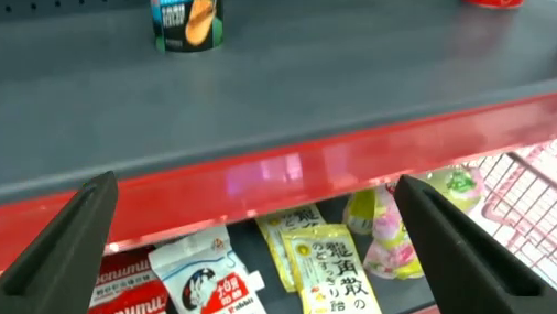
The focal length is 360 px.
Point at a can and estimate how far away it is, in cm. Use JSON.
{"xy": [186, 18], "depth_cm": 29.9}
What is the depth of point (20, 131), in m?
0.24
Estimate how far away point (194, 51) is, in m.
0.32
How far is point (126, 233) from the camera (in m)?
0.21
